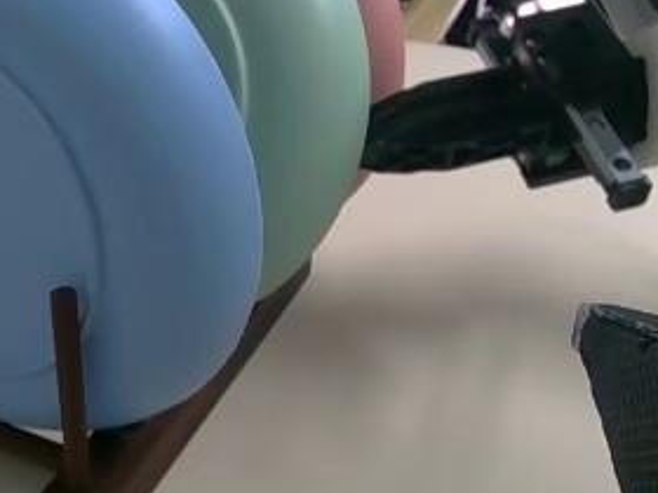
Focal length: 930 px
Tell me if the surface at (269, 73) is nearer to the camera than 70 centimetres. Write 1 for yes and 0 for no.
1

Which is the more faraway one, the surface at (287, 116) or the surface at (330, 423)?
I'd go with the surface at (330, 423).

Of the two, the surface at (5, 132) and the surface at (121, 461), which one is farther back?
Looks like the surface at (121, 461).

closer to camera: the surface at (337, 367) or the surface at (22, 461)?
The surface at (22, 461) sits closer.

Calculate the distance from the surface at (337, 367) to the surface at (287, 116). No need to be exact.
About 12 centimetres.

